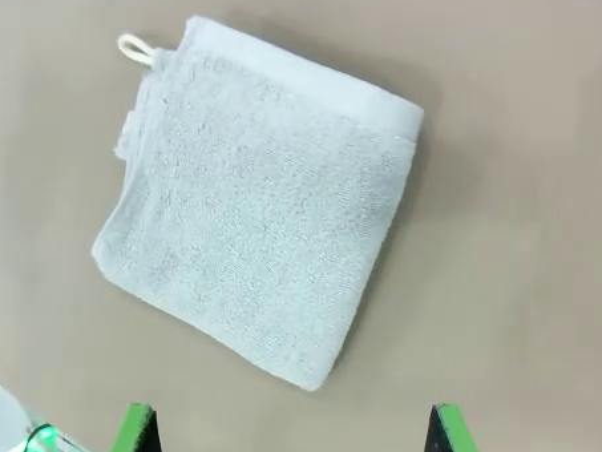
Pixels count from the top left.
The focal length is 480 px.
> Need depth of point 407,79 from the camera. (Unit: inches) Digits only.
9.9
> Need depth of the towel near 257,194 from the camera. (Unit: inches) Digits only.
10.2
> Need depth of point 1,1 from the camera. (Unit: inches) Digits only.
14.7
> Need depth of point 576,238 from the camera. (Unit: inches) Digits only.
8.9
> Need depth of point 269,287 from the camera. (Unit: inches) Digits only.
10.4
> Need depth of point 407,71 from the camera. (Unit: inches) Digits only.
9.9
